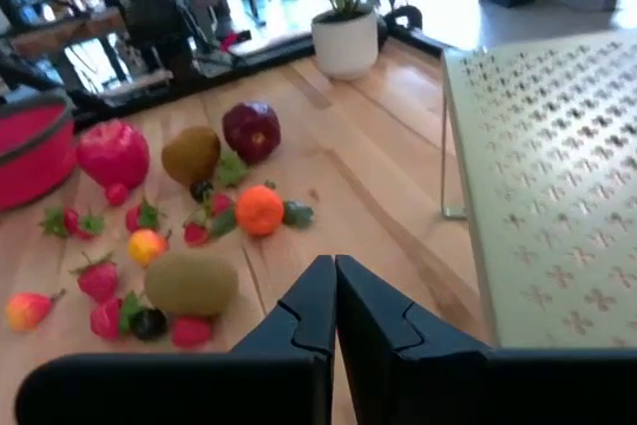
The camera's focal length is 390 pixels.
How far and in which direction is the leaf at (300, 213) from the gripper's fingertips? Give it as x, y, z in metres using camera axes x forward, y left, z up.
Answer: (0.250, 0.015, 0.017)
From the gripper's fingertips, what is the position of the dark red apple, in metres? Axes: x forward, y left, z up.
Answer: (0.310, 0.070, 0.118)
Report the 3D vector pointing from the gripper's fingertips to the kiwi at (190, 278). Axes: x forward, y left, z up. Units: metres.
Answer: (0.173, 0.094, -0.030)
